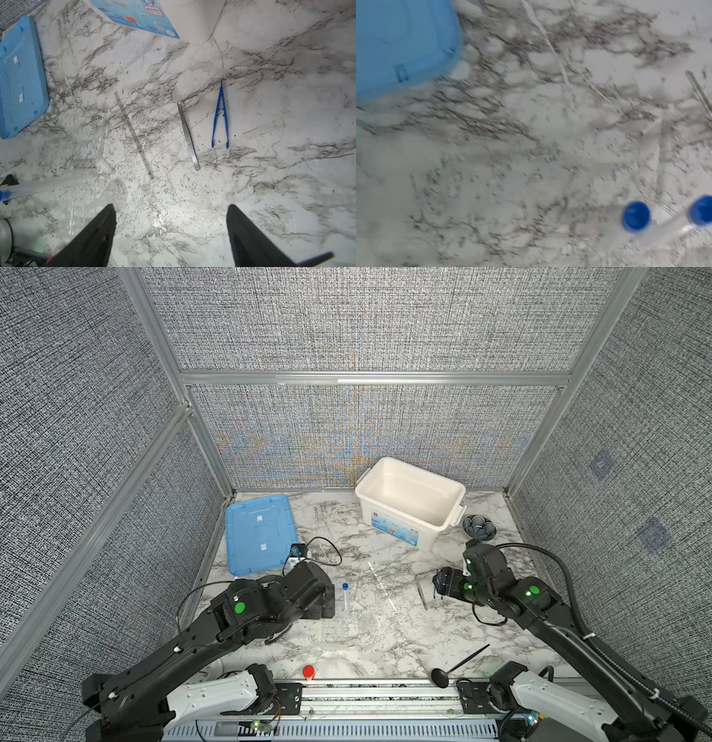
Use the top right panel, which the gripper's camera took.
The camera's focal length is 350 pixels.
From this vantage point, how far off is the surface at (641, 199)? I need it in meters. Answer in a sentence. From the viewpoint of this photo, the surface at (641, 199) is 0.341 m away.
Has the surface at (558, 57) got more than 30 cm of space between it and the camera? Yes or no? Yes.
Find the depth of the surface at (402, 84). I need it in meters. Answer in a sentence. From where the picture was taken, the surface at (402, 84) is about 0.384 m away.
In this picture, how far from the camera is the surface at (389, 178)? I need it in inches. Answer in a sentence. The surface at (389, 178) has a depth from the camera of 14.4 in.
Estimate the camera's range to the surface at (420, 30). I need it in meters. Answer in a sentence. Relative to the camera, the surface at (420, 30) sits at a depth of 0.408 m.
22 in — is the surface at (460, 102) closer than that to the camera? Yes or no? Yes.
